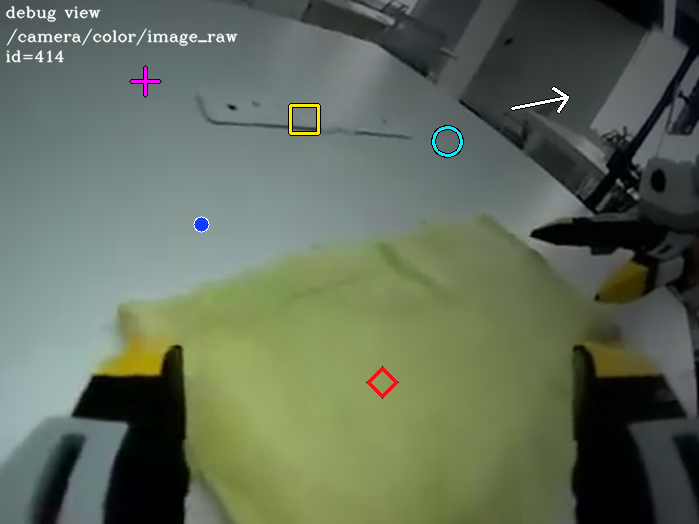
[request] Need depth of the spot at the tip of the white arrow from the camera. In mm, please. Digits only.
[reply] 3688
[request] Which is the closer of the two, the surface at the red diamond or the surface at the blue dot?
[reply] surface at the red diamond
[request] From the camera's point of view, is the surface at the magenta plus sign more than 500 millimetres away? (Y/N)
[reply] N
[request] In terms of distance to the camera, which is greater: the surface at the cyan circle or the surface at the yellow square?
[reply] surface at the cyan circle
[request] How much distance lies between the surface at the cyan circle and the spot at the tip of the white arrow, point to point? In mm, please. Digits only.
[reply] 4520
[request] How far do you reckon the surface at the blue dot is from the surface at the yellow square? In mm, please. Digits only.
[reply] 210
